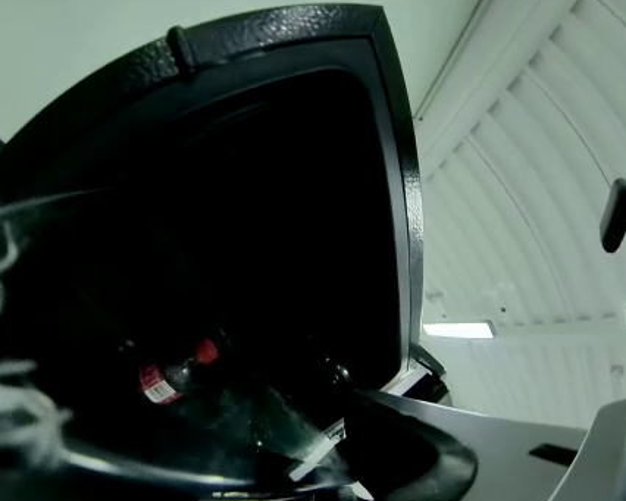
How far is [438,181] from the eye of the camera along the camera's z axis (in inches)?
80.55

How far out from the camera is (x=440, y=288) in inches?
106.65

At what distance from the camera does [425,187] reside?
222.5 centimetres

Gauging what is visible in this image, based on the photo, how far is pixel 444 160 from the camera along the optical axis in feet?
6.145

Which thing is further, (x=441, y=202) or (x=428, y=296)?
(x=428, y=296)

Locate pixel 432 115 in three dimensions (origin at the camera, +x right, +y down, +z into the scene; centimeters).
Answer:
(87.9, -101.7, 146.0)

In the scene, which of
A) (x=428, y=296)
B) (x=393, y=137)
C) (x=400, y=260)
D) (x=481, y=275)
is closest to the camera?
(x=393, y=137)

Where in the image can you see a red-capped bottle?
(165, 379)

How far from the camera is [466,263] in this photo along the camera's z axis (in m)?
2.168

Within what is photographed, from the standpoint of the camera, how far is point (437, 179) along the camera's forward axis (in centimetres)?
205.2

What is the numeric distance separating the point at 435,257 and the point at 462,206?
2.636 feet

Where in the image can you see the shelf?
(209, 444)

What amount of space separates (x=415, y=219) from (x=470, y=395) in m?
4.301

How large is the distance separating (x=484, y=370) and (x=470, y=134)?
9.409 feet

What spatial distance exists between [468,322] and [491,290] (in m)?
0.422

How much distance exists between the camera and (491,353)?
217.0 cm

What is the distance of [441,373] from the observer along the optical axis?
0.236 meters

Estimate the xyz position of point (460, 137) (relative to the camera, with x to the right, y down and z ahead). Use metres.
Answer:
(1.196, -0.953, 1.592)
